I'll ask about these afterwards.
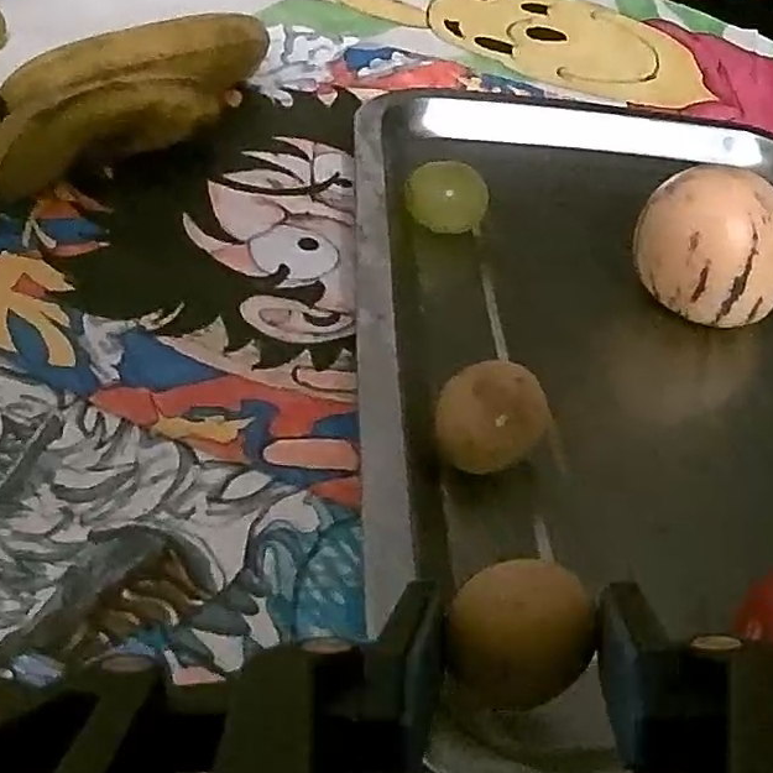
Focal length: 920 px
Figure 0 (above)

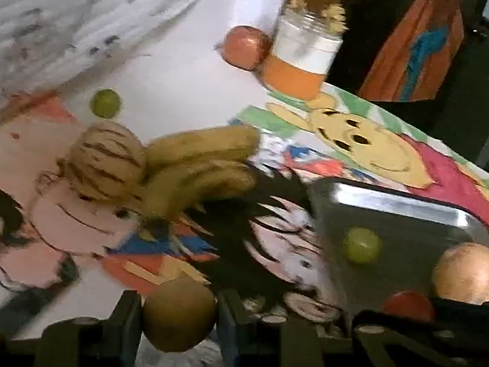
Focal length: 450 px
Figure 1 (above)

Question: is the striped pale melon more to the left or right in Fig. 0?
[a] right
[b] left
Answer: a

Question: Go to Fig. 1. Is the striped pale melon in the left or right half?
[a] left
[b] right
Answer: a

